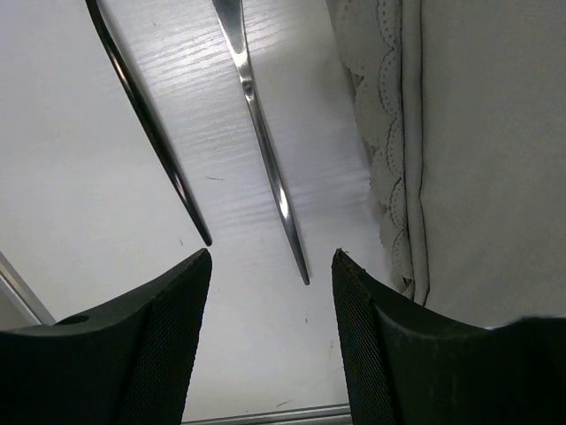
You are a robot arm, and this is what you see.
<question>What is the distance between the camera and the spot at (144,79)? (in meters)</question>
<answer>About 0.189 m.</answer>
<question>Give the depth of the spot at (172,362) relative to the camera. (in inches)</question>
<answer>Close to 3.9 in.</answer>
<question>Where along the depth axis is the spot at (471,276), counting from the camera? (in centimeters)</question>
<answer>Maybe 22.8 cm.</answer>
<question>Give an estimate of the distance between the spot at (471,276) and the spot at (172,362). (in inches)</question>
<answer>Somewhere around 8.0 in.</answer>
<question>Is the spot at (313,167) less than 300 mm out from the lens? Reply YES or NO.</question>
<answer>YES</answer>
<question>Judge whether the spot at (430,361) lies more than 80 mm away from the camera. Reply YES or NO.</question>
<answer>NO</answer>
